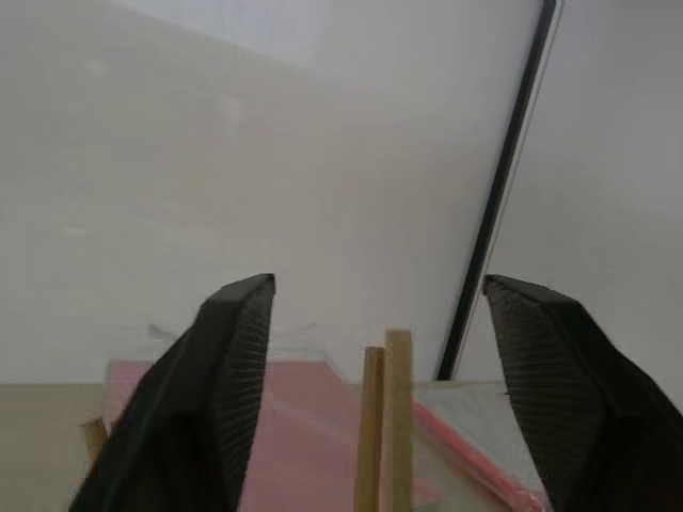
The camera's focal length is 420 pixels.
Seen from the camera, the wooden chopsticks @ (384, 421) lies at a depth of 119 mm.
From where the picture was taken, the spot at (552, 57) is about 809 mm away.
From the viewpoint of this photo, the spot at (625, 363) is 65 mm away.
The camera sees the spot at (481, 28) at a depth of 785 mm.
